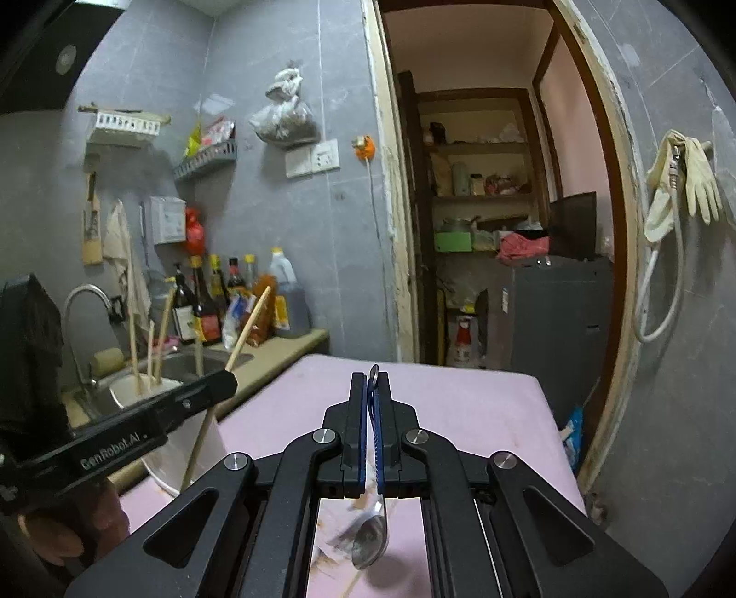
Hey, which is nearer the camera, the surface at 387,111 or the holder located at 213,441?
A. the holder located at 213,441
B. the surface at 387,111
A
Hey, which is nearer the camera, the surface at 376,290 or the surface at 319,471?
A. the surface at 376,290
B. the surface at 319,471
B
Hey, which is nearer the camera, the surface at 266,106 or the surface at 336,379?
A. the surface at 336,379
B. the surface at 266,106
A
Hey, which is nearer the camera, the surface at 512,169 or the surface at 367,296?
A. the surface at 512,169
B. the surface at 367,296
B
